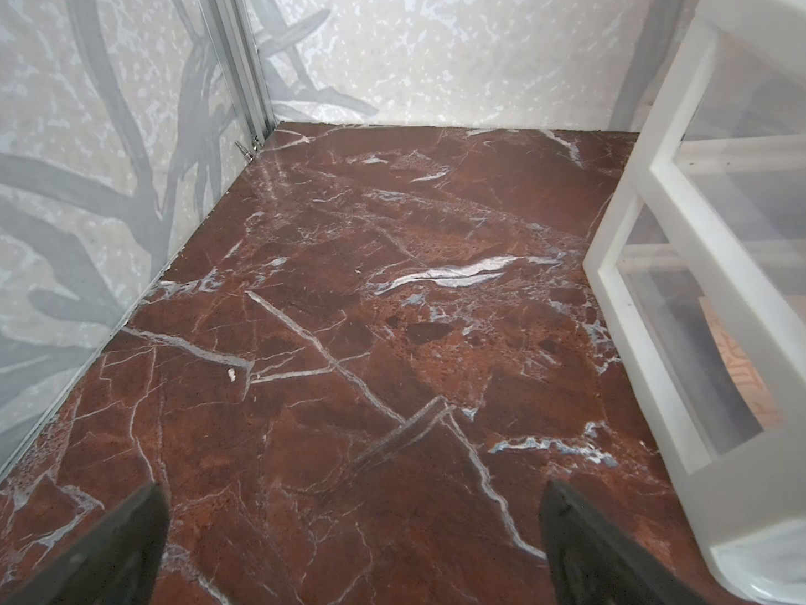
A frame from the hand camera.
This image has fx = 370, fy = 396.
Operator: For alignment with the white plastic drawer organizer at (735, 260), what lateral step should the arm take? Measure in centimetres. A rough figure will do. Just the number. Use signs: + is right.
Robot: +13
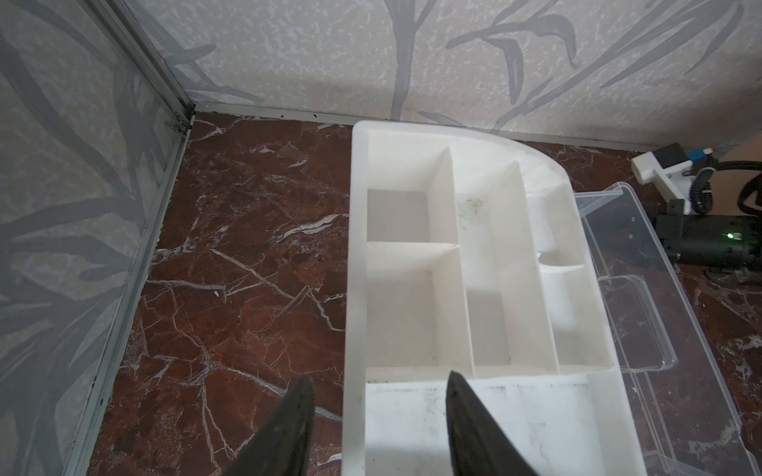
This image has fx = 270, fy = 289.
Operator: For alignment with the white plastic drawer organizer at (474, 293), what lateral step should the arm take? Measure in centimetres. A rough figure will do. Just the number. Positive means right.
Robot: +7
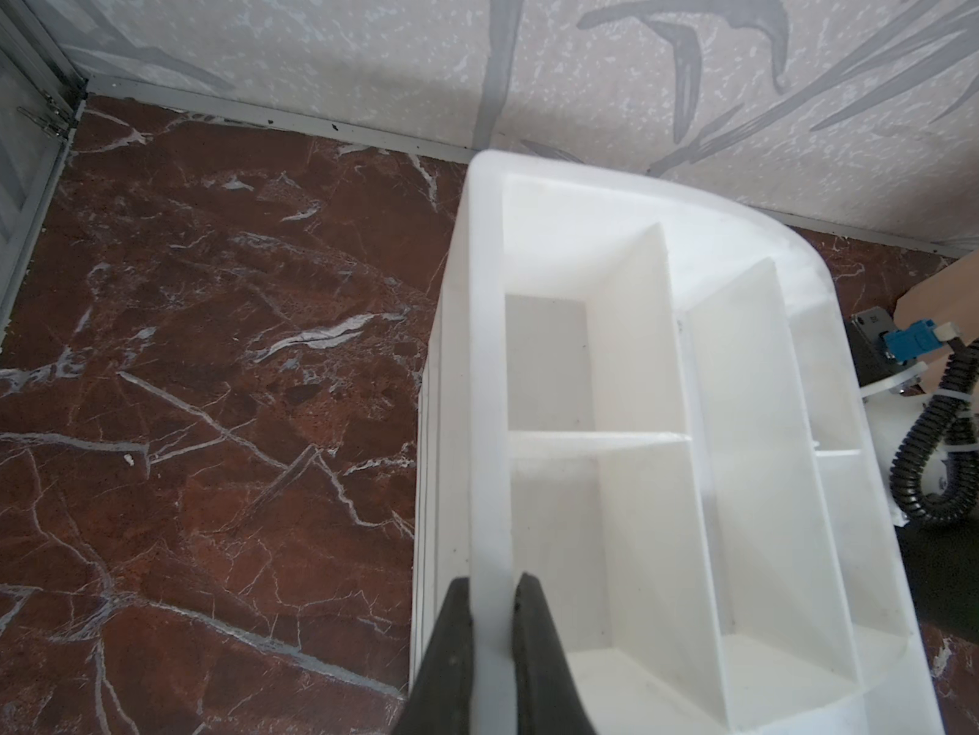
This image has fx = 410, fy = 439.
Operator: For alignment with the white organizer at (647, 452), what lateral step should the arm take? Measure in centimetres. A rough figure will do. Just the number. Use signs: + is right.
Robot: +5
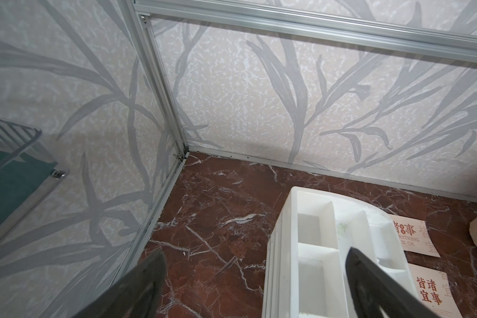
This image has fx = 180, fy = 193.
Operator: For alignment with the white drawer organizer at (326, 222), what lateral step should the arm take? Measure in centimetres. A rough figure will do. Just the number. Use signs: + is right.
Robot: +11
